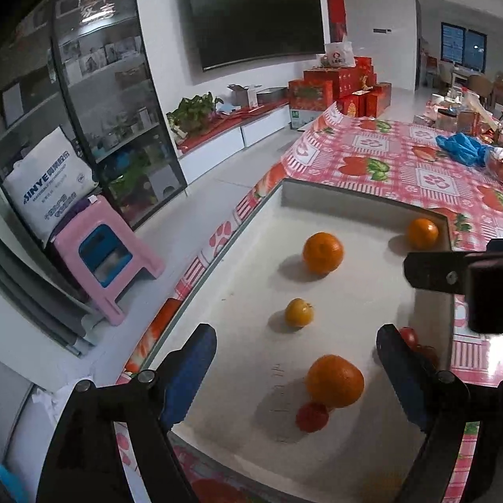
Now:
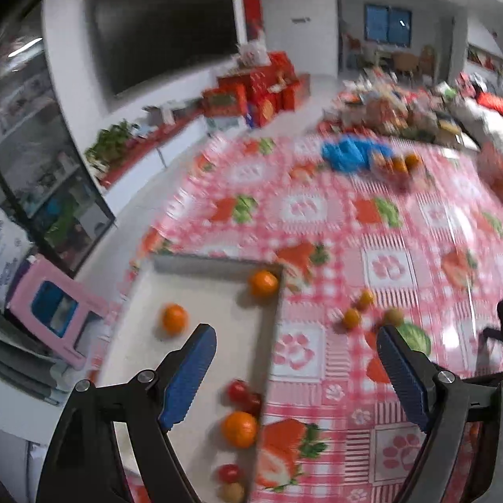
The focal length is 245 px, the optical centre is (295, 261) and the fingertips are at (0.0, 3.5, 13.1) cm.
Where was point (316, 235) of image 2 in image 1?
[453, 205]
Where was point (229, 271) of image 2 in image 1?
[374, 217]
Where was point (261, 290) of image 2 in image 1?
[426, 236]
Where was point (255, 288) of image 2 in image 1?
[417, 234]
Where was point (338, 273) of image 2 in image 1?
[480, 241]
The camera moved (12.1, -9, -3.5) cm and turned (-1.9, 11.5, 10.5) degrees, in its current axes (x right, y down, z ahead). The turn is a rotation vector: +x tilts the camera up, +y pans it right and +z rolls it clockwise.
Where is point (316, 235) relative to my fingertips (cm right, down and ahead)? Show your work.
Match in image 1: (453, 205)
Lens distortion: too large to triangulate
Depth by eye ≈ 37.6 cm
Right of the camera ≈ 3.1 cm
Down from the camera ≈ -4.1 cm
From the fingertips = (right, down, depth) - fingertips = (3.1, -4.1, 37.6) - (0.0, 3.5, 13.1) = (3.1, -7.6, 24.5) cm
Would closing now pinch that exact spot? no
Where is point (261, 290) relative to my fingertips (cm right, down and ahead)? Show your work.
Match in image 1: (426, 236)
Lens distortion: too large to triangulate
Depth by eye ≈ 28.7 cm
Right of the camera = (x - centre x) · depth / focal length = (261 - 295) · 28.7 / 245 = -4.0 cm
Down from the camera = (y - centre y) · depth / focal length = (290 - 261) · 28.7 / 245 = 3.4 cm
From the fingertips = (right, down, depth) - fingertips = (-4.0, 3.4, 28.7) - (0.0, 3.5, 13.1) = (-4.0, -0.1, 15.6) cm
Would closing now pinch that exact spot? no
